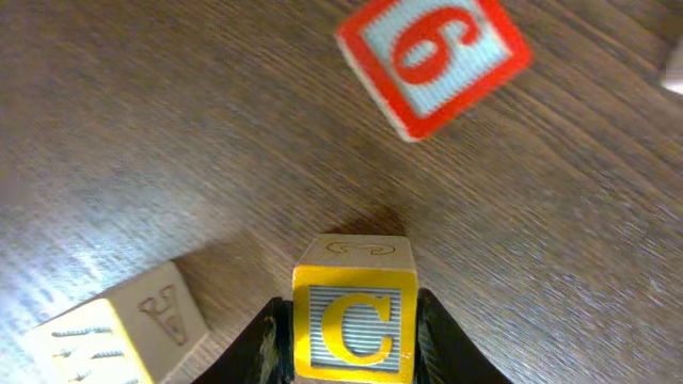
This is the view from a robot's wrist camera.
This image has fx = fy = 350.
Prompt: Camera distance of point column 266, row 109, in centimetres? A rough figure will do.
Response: approx. 11 centimetres

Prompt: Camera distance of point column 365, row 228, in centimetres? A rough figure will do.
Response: approx. 11 centimetres

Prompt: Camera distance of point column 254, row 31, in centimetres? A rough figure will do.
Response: approx. 11 centimetres

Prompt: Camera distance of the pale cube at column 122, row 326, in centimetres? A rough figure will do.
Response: approx. 9 centimetres

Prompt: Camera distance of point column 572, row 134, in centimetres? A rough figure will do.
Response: approx. 10 centimetres

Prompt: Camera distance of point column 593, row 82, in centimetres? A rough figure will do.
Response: approx. 10 centimetres

